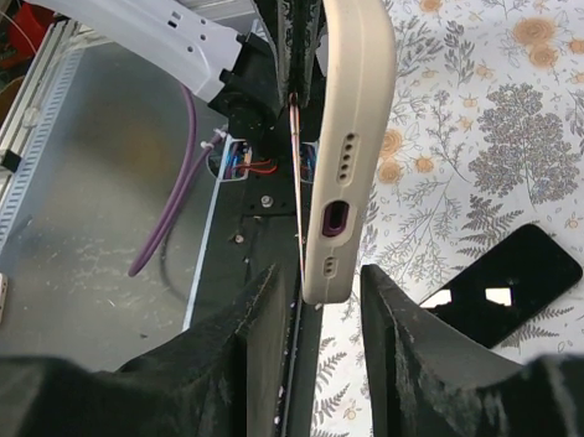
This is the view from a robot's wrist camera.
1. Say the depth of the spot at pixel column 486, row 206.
48.0cm.
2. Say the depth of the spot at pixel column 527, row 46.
54.4cm.
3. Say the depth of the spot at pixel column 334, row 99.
8.7cm.
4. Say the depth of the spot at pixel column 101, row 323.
59.2cm.
